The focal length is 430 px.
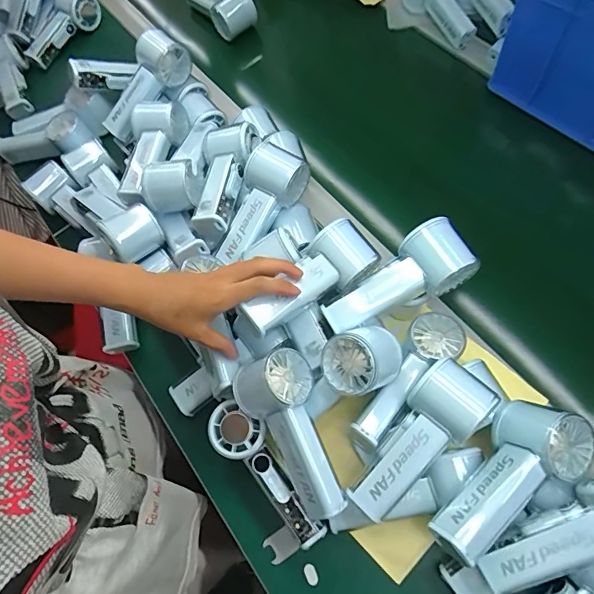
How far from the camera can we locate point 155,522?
401mm

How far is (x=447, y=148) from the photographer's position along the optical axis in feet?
2.984

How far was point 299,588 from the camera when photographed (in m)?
0.410

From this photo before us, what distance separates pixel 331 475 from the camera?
385mm

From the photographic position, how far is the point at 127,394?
1.739ft

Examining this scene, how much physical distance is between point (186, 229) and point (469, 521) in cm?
40.4

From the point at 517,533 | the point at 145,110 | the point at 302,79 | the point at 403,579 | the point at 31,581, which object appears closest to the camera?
the point at 31,581

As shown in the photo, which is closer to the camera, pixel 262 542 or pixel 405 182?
pixel 262 542

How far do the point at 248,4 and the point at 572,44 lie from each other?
1.540 ft

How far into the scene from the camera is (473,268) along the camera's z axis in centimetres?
41.2

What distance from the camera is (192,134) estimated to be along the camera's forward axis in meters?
0.564

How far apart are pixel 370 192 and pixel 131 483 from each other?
96.7cm

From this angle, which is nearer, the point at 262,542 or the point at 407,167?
the point at 262,542

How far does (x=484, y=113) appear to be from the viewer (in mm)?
731

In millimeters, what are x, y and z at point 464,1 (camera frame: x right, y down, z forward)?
(245, -430, 656)

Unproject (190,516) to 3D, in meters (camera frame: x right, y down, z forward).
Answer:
(-0.118, 0.241, 0.464)

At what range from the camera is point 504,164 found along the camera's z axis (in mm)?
772

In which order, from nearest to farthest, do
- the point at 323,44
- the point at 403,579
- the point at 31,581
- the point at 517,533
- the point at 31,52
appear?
the point at 31,581, the point at 517,533, the point at 403,579, the point at 31,52, the point at 323,44

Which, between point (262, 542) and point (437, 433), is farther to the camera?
point (262, 542)

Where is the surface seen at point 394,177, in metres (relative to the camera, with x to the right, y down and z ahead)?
(0.240, -0.294, 1.094)

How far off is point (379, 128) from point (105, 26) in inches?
24.01

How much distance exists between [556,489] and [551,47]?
0.595 metres

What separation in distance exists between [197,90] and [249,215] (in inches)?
10.07
